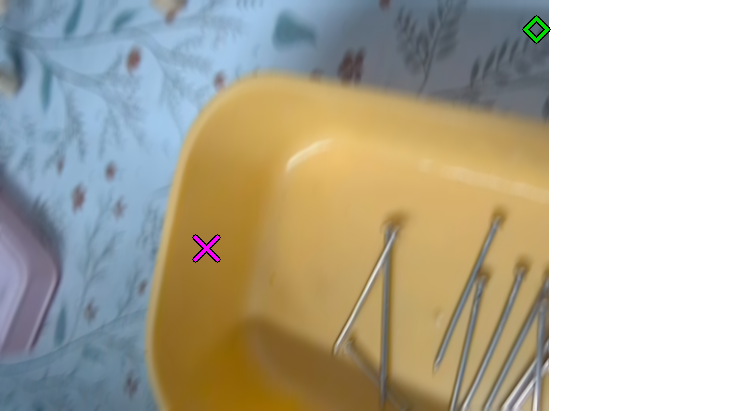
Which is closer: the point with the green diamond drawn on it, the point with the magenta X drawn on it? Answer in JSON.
{"value": "point with the green diamond drawn on it"}
